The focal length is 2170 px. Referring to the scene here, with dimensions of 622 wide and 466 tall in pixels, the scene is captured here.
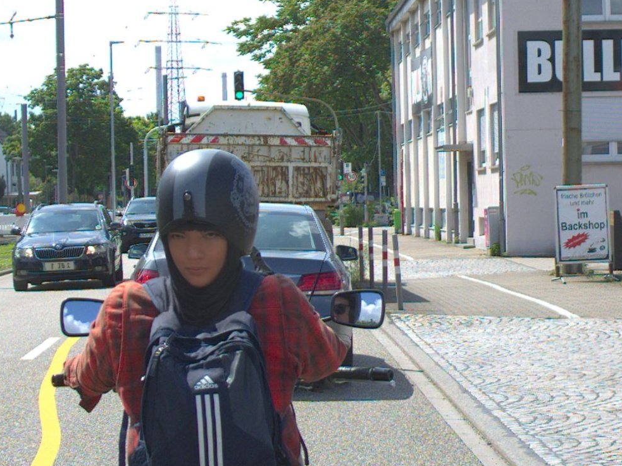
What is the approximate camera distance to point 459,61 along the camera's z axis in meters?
67.1

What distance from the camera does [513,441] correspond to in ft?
44.2

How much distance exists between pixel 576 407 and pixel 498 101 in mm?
40256

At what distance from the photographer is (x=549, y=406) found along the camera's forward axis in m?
15.3

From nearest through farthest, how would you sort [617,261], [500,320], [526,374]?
[526,374]
[500,320]
[617,261]

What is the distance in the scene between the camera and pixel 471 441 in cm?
1394

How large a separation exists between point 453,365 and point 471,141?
1754 inches

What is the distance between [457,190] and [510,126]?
15.4 m

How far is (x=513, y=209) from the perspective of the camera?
50.1m

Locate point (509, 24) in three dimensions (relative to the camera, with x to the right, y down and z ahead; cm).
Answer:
(480, -502, 5265)

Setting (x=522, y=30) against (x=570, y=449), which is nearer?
(x=570, y=449)

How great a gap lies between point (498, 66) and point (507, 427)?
41577 millimetres

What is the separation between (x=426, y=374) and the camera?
1889cm

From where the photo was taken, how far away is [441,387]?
1760cm

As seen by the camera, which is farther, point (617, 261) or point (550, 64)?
point (550, 64)

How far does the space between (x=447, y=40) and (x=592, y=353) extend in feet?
171

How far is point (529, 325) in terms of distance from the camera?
24.3 metres

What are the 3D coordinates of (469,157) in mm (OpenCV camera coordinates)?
(4669, -2199, 63824)

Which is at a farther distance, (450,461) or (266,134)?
(266,134)

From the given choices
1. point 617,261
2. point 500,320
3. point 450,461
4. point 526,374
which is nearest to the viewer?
point 450,461

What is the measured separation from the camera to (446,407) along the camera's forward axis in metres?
16.0

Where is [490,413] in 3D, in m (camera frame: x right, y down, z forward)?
(1.26, 1.27, 15.29)

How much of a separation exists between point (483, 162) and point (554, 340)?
3770cm
